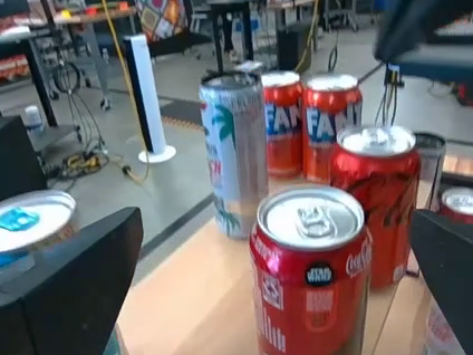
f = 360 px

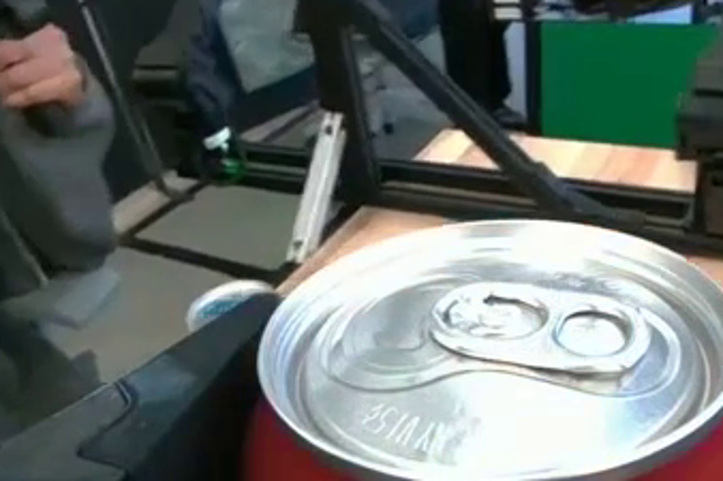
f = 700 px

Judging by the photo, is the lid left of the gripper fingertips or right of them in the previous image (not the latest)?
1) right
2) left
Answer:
1) right
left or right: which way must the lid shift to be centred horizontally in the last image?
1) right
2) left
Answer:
2) left
